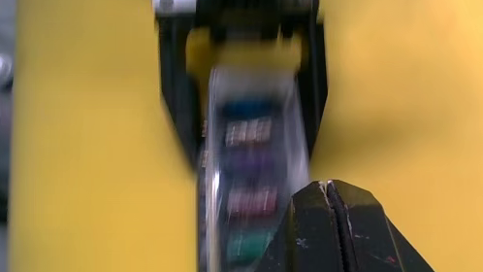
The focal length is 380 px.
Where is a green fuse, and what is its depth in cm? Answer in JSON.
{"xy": [246, 245], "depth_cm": 14.7}
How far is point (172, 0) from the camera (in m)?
0.173
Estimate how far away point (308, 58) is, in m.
0.186
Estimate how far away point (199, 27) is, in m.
0.186
